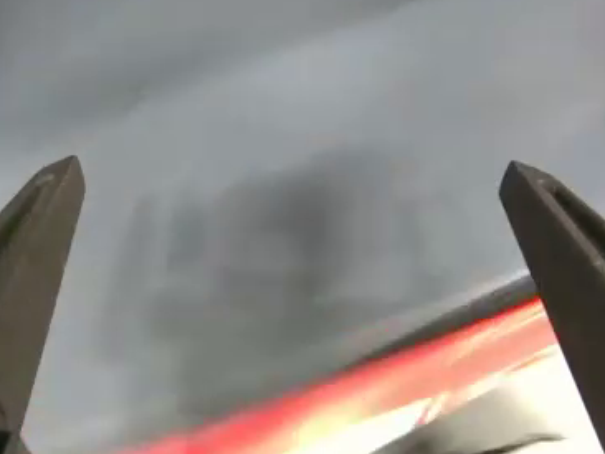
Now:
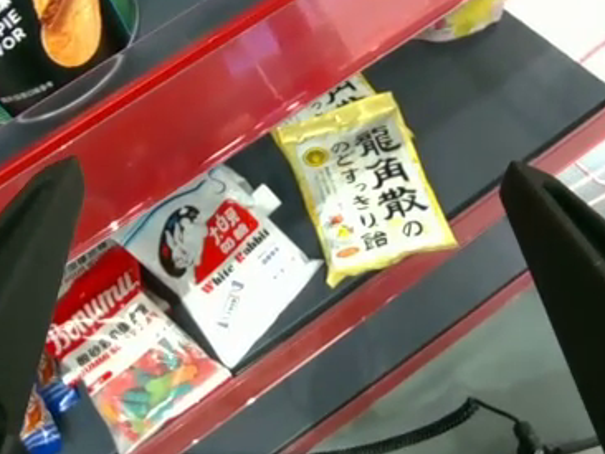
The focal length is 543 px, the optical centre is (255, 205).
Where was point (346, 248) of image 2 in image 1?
hidden
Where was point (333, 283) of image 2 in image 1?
hidden
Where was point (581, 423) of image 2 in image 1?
out of view
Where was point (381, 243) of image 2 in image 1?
out of view
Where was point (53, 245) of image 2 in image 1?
on the gripper
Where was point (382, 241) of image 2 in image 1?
out of view
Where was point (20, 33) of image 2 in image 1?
out of view
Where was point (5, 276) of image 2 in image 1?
on the gripper
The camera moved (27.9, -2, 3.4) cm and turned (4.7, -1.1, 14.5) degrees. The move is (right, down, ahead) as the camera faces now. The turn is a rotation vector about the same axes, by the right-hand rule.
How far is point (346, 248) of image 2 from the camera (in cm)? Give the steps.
Match in image 1: hidden, so can't triangulate
Depth ≈ 54.2 cm
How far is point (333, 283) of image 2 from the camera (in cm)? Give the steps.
Match in image 1: hidden, so can't triangulate
Depth ≈ 54.5 cm
